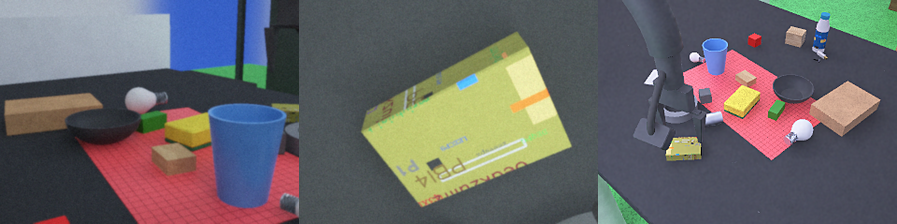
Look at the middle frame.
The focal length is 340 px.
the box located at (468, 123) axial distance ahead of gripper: 2.3 inches.
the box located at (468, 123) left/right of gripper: Right.
